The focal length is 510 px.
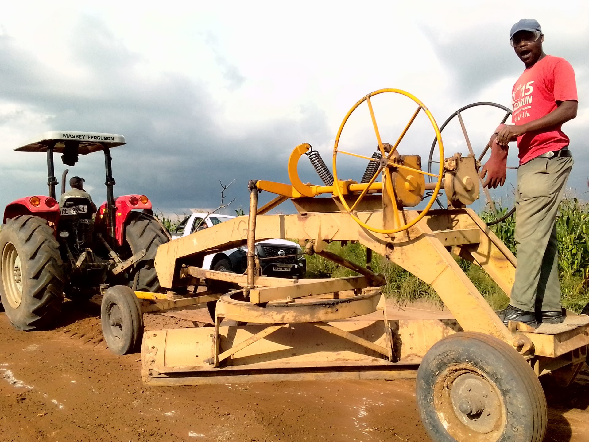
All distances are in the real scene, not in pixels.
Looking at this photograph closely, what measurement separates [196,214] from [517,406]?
830 centimetres

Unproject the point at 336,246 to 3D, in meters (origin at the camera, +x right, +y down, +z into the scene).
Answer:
(1.00, 0.61, 12.02)

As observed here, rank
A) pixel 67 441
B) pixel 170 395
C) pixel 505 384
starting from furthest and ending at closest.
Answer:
pixel 170 395, pixel 67 441, pixel 505 384

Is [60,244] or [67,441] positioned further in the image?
[60,244]

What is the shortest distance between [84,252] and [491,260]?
4690 millimetres

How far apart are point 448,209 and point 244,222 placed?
166 cm

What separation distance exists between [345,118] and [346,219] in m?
0.76

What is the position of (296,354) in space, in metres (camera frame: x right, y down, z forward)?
(0.02, 1.11, 4.17)

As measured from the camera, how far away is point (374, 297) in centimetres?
386

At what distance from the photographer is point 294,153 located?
402 cm

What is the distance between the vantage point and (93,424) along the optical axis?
3431mm

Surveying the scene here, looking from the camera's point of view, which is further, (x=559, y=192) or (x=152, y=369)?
(x=152, y=369)

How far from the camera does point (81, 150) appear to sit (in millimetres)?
7521

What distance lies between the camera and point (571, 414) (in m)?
3.65

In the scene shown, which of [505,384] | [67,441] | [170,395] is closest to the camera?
[505,384]

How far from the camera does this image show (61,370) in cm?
462

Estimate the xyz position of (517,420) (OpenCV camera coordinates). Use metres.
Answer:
(1.14, 1.02, 2.55)

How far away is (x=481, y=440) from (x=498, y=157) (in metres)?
1.89

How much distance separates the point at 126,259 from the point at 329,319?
12.7 feet

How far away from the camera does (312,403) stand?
12.6 feet

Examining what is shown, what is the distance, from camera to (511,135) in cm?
335

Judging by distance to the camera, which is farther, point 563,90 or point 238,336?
point 238,336

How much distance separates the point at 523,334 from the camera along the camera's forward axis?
9.66ft
